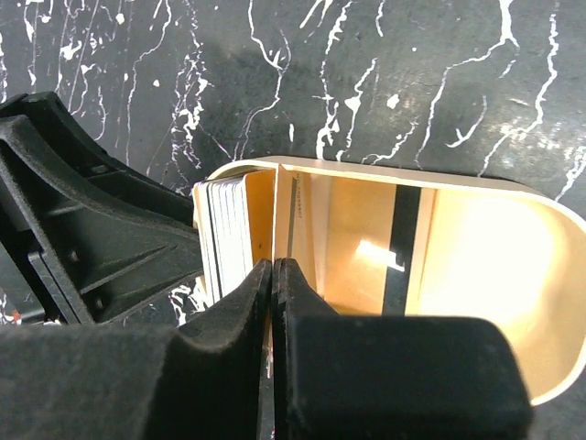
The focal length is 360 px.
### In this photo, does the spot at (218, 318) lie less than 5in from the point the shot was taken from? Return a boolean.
true

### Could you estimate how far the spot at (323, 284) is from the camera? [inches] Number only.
8.8

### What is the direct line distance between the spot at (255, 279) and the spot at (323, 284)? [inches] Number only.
4.6

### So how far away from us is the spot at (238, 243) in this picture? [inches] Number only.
6.8

